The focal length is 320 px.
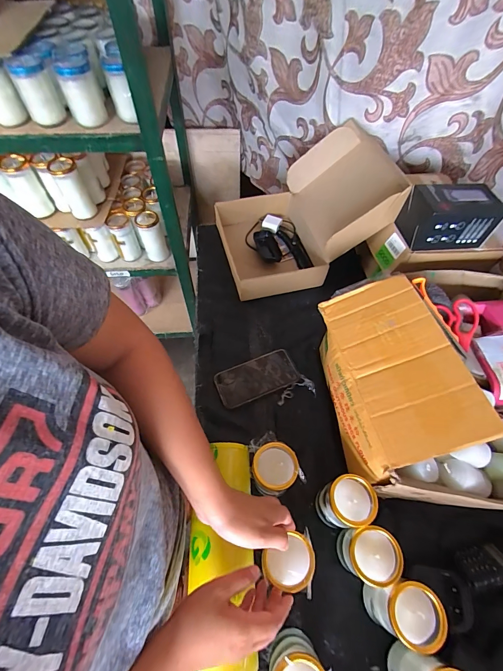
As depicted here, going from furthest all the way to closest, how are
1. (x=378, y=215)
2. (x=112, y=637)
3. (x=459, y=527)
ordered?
(x=378, y=215) → (x=459, y=527) → (x=112, y=637)

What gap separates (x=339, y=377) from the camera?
1.645 ft

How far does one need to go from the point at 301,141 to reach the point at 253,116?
0.580ft

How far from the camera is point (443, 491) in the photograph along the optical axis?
39.7 centimetres

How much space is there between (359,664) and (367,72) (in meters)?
1.022

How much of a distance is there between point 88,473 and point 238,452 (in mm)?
334

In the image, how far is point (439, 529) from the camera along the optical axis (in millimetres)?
504

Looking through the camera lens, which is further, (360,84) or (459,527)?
(360,84)

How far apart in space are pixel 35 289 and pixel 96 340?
119 millimetres

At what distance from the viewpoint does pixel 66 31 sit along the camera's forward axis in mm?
645

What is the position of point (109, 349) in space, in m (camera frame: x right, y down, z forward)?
(-0.144, 0.014, 0.320)

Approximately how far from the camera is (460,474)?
0.411m

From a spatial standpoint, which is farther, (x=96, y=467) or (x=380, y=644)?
(x=380, y=644)

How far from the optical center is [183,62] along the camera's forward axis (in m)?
0.919

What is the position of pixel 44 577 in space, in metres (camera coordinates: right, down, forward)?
(-0.112, 0.131, 0.170)

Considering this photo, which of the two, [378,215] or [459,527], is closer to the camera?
[459,527]

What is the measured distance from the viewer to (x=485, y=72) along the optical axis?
635 mm

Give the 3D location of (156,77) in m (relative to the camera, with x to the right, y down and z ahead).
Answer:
(-0.219, -0.596, 0.731)

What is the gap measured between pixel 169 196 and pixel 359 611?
879mm

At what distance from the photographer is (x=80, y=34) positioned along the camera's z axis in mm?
639

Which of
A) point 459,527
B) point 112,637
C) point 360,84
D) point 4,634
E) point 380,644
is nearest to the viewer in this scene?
point 4,634

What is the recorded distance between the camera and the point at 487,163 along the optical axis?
2.245ft

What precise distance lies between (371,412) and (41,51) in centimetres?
85.7
